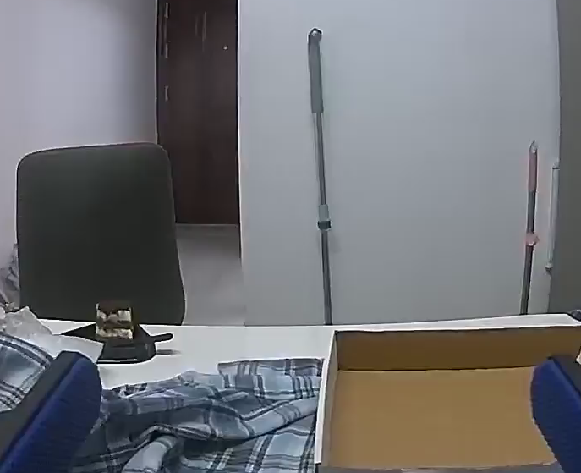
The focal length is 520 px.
(1) does the spot at pixel column 304, row 357 sit closer to the lens than the spot at pixel column 502, row 117 does
(yes/no)
Solution: Yes.
(2) How far away from the viewer does the spot at pixel column 40, row 353 sit?
Solution: Approx. 0.34 m.
(3) What's the z-distance of the spot at pixel column 443, row 137 from the camera?
Solution: Approx. 1.43 m.
(4) Distance of the spot at pixel column 211, row 145 from the lens?
Solution: Approx. 4.13 m.
(5) Which sits in front relative to the camera, the spot at pixel column 353, row 34 or the spot at pixel column 147, row 55?
Solution: The spot at pixel column 353, row 34.
